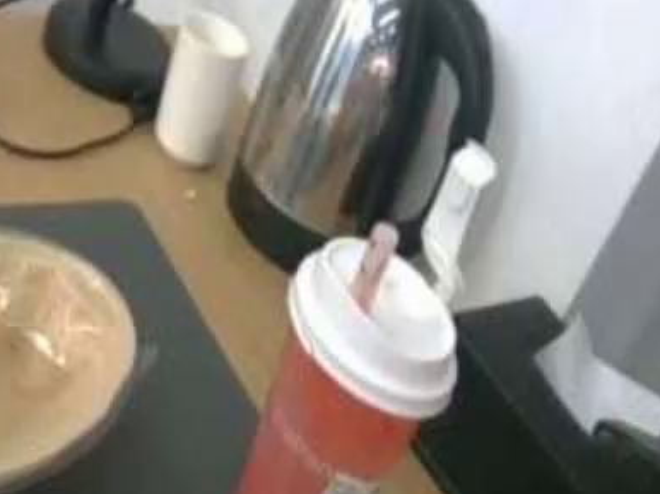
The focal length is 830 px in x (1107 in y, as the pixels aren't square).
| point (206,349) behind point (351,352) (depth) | 10.6 inches |
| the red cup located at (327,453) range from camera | 16.3 inches |
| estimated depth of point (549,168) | 29.9 inches |
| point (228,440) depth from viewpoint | 23.8 inches |
